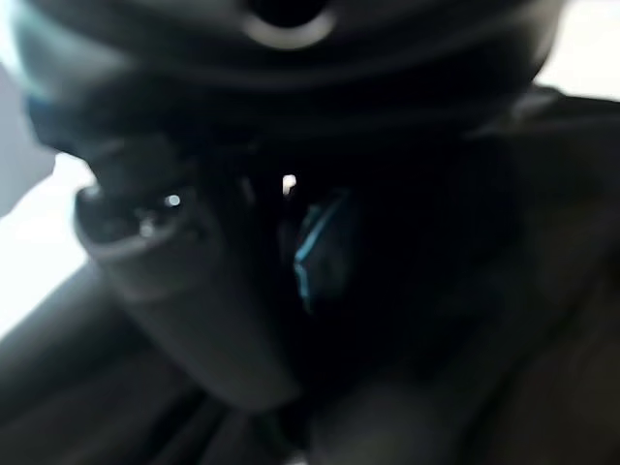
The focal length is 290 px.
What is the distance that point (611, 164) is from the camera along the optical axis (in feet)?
0.334

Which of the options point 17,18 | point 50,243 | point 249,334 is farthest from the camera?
point 50,243

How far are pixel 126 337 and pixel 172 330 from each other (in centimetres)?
4.0

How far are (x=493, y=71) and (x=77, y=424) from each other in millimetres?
141

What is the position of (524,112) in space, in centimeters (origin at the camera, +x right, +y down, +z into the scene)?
(9.0, -5.4, 12.3)

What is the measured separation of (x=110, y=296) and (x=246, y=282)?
5.3cm

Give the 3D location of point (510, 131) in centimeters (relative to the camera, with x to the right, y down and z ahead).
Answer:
(7.4, -4.1, 10.8)

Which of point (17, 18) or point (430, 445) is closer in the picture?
point (17, 18)

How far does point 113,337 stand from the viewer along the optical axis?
8.8 cm

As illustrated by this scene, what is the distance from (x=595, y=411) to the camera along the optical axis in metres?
0.077

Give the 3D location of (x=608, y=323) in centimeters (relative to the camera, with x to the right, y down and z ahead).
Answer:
(9.0, 2.4, 8.7)

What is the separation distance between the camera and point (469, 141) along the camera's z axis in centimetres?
10.5

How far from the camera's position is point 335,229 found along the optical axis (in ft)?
0.270

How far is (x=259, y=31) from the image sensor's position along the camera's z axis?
4.3 cm

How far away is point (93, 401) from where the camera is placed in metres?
0.088

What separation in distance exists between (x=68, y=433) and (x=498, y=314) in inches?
5.27

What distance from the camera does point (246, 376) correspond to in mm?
68

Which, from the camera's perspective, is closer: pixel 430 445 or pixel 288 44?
pixel 288 44

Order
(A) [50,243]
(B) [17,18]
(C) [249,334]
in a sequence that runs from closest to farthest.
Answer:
(B) [17,18], (C) [249,334], (A) [50,243]

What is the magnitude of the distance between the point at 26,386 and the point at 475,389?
12.9cm

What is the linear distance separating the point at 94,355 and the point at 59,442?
0.091 ft

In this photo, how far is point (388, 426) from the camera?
7.9cm

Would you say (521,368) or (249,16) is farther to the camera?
(521,368)
